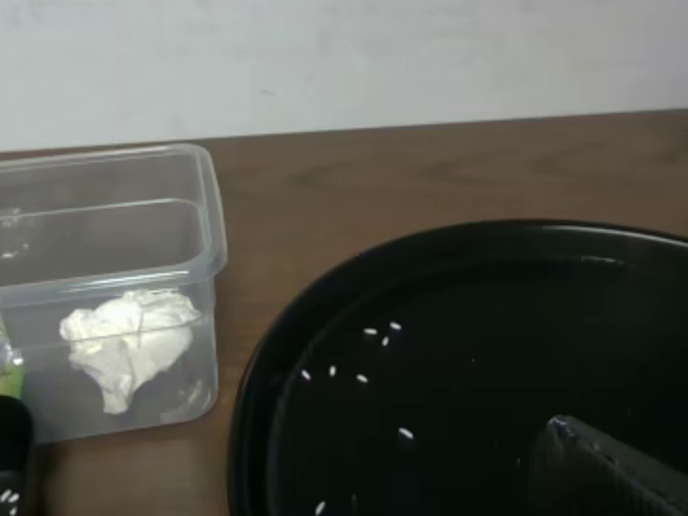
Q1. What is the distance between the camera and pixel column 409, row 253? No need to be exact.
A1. 40 cm

